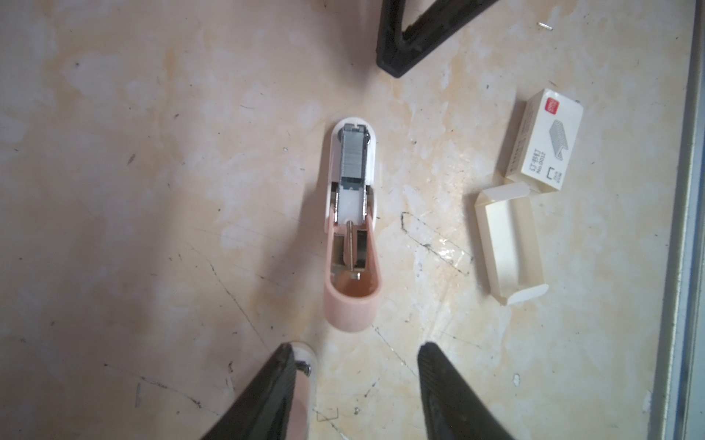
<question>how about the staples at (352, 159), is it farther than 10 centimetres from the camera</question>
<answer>yes</answer>
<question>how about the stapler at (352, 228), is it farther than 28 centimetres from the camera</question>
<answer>no</answer>
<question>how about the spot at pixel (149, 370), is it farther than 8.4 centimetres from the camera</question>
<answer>yes</answer>
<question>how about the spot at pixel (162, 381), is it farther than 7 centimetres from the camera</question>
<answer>yes</answer>
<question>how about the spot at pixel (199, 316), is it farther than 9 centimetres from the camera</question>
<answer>yes</answer>
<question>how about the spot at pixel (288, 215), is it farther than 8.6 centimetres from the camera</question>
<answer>yes</answer>
